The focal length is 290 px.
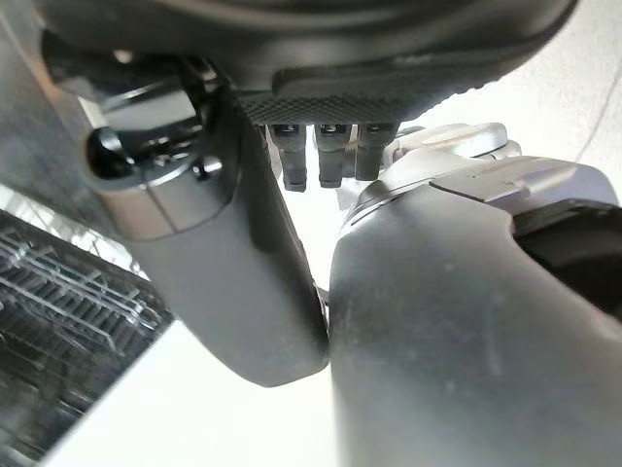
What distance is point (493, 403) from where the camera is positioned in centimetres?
5.1

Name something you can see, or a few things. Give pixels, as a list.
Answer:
- dishwasher rack (58, 292)

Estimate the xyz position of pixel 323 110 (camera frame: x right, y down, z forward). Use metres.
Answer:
(0.003, -0.033, 0.073)

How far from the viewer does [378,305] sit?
8.1cm

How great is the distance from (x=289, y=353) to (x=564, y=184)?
4.10 inches

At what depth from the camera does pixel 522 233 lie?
8.5 centimetres

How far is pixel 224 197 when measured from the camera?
5.0cm

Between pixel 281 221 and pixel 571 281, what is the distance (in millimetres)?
70

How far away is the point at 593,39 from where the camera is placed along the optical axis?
63.3cm

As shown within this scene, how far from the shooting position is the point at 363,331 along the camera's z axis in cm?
7.9

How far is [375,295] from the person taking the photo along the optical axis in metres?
0.085

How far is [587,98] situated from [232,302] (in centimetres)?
96.9

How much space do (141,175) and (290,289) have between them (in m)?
0.037

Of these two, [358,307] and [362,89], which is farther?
[358,307]

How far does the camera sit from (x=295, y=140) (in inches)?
5.19

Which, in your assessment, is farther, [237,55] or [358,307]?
[358,307]

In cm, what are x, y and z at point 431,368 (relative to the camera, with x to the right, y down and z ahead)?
(2.5, 2.6, 6.0)

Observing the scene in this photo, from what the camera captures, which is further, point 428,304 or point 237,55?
point 428,304
